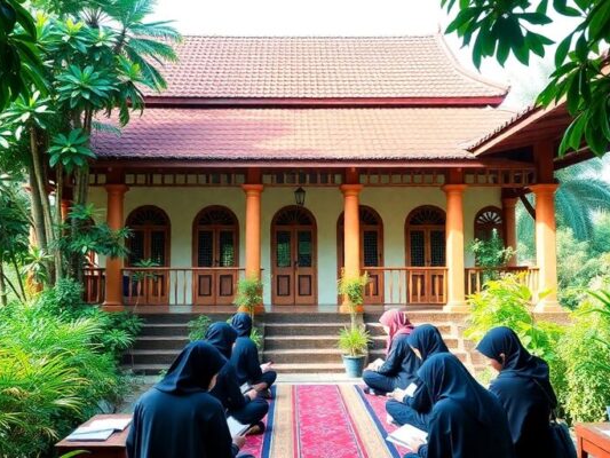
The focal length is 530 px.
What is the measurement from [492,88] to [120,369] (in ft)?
37.2

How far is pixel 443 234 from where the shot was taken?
527 inches

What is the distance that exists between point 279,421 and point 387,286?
690 cm

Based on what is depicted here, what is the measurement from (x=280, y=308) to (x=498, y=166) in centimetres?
544

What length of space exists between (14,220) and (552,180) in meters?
10.1

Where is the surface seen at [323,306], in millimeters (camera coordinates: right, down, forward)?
(430, 1817, 12541)

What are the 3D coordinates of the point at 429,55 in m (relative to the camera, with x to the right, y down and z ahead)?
(3.92, -5.45, 16.82)

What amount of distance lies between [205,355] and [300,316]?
7.55m

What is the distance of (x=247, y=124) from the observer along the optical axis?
1276 centimetres

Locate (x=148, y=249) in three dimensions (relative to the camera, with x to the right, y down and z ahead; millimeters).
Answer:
(-3846, 491, 12994)

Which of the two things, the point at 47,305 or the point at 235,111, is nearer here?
the point at 47,305

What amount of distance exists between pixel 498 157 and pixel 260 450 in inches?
309

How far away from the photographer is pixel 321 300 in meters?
13.1

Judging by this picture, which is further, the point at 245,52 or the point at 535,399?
the point at 245,52

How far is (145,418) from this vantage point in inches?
118

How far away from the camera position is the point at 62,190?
36.4ft

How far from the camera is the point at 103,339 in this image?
8311 mm

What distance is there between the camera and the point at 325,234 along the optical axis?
13262mm

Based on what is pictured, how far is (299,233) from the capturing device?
523 inches

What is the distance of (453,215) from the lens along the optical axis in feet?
35.7

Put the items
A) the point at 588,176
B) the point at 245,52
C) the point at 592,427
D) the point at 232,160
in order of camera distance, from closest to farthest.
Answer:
the point at 592,427, the point at 232,160, the point at 245,52, the point at 588,176

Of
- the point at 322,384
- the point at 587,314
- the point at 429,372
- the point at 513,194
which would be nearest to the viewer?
the point at 429,372
